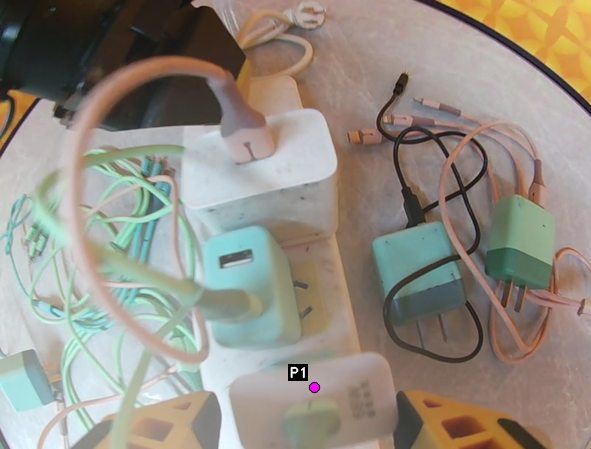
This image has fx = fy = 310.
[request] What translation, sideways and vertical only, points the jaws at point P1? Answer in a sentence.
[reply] Shift 0.0 cm to the right and 0.9 cm up.
